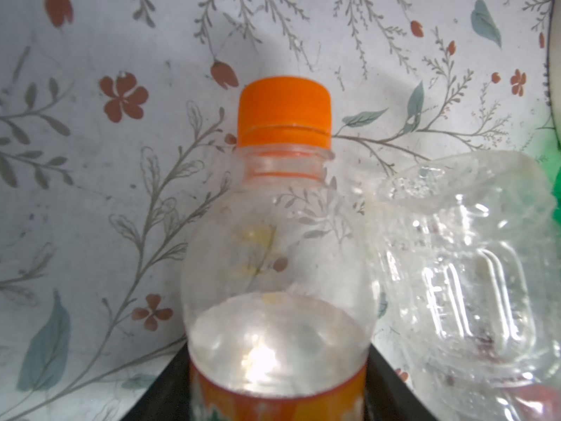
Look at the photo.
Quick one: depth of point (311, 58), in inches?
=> 4.4 inches
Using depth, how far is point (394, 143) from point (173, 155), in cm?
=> 11.3 centimetres
